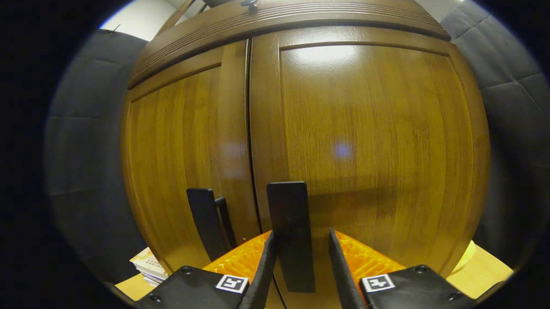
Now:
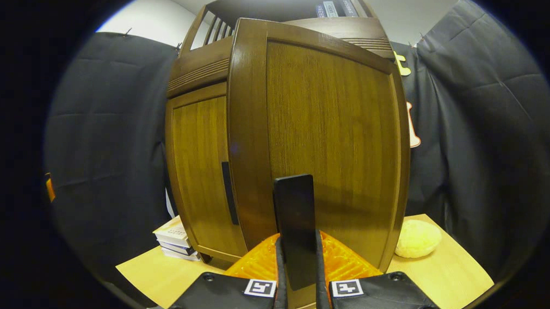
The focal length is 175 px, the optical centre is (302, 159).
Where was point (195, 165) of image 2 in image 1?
[155, 188]
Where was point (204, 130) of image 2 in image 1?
[163, 131]
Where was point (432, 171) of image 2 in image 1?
hidden
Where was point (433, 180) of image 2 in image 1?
hidden
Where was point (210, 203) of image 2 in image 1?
[183, 245]
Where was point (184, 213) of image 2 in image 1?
[155, 250]
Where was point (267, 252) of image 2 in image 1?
on the gripper
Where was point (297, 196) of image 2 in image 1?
moved
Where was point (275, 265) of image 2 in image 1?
on the gripper
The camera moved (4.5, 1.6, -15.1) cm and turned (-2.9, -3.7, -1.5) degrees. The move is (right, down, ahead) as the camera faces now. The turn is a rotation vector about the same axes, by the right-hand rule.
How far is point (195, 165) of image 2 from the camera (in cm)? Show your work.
Match in image 1: (155, 188)
Lens distortion: too large to triangulate
Depth by eye ≈ 35.0 cm
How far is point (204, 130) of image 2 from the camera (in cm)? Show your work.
Match in image 1: (163, 131)
Lens distortion: too large to triangulate
Depth by eye ≈ 33.5 cm
